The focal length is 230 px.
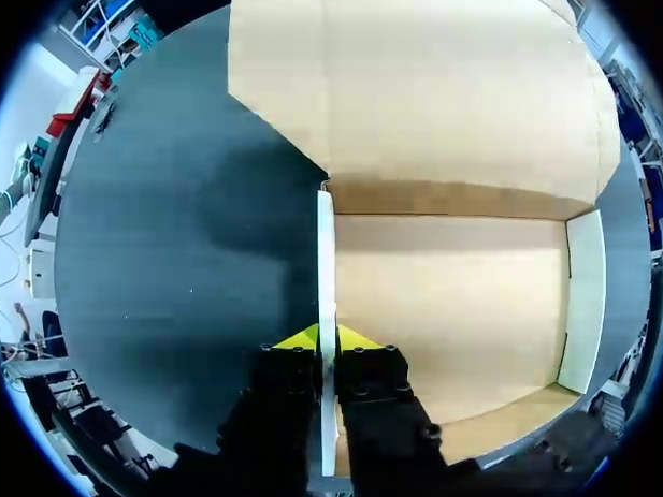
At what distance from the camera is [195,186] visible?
0.141 metres

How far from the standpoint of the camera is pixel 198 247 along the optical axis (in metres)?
0.134

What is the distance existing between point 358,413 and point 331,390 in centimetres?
4.6

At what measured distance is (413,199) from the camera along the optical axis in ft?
0.354

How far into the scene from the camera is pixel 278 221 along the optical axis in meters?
0.130

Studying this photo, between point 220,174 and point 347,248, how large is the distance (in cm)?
10.2

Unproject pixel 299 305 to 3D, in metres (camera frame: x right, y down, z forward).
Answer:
(-0.018, 0.032, 0.123)

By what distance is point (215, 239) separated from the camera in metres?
0.133

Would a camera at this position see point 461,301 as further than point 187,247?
No

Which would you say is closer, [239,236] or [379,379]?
[379,379]

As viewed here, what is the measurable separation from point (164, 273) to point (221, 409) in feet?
0.359

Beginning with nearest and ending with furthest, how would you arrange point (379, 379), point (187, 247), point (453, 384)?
point (379, 379), point (453, 384), point (187, 247)

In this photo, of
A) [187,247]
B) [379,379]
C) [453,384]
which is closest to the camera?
[379,379]

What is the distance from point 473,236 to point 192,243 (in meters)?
0.180

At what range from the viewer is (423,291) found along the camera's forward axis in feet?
0.380

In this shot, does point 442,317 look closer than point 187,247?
Yes

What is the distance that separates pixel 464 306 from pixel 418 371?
47mm

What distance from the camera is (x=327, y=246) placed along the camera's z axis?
100mm

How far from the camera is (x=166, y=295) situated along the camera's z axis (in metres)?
0.134

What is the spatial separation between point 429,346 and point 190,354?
15.8cm

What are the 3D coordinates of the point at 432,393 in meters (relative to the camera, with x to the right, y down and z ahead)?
(0.063, 0.090, 0.110)

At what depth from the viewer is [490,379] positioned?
0.343 ft

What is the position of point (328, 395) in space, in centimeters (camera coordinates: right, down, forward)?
(-0.1, 7.1, 9.3)
